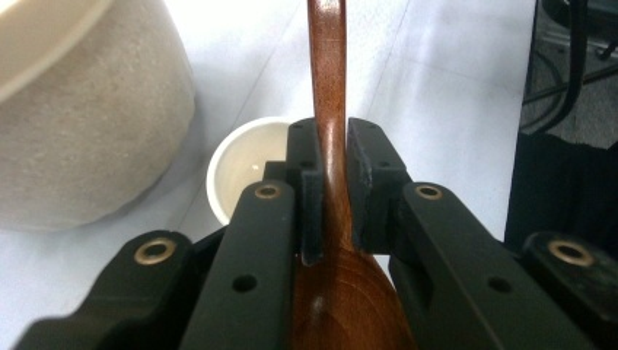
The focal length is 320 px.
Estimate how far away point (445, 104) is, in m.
0.243
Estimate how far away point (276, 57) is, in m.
0.262
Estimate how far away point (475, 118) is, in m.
0.237
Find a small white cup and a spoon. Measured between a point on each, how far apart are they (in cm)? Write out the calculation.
Small white cup: pixel (244, 165), depth: about 16.7 cm
Spoon: pixel (327, 94), depth: about 10.6 cm
Difference in the image plane: about 4.6 cm
Depth difference = 16.7 - 10.6 = 6.1 cm
Straight-line distance = sqrt(difference in the image plane^2 + depth difference^2) = sqrt(4.6^2 + 6.1^2) = 7.6 cm
